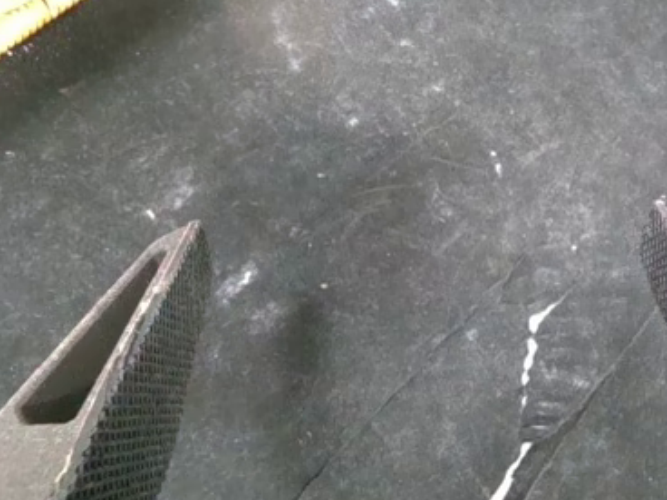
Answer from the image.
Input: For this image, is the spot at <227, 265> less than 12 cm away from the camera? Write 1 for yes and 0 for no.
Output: 0
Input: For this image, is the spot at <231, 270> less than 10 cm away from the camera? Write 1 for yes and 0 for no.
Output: 0
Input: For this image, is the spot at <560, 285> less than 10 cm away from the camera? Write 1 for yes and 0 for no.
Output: 0
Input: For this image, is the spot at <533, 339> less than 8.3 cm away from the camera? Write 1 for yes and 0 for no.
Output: 0
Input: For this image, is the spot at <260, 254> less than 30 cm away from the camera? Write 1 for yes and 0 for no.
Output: 1
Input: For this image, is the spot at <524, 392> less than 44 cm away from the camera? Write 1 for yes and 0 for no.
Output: 1
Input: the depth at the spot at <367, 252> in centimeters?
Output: 20.0 cm.
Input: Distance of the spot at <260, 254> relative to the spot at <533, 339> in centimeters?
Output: 10.0 cm.
